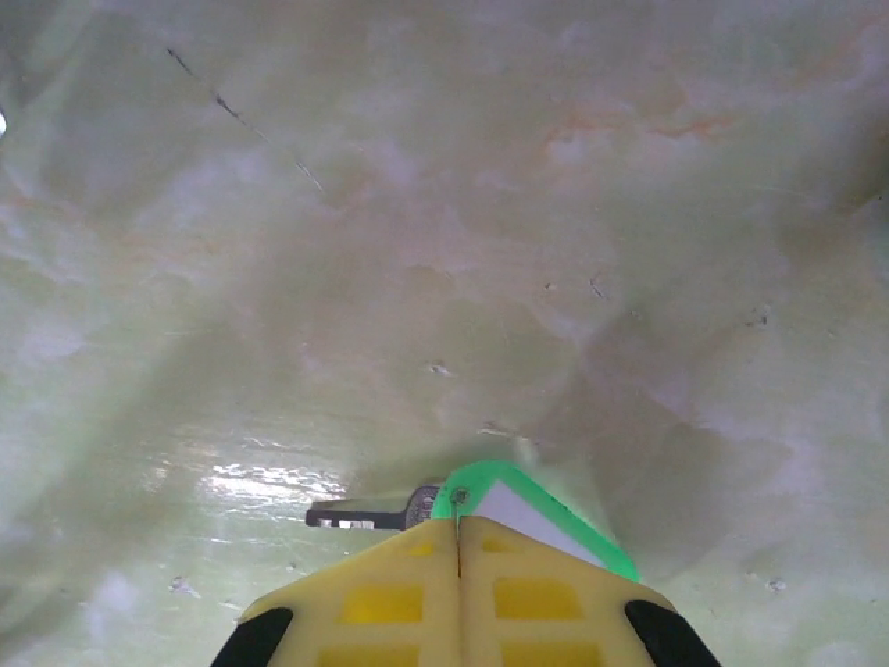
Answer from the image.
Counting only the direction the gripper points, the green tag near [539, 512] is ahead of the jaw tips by 13 mm.
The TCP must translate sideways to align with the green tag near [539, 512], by 16 mm right.
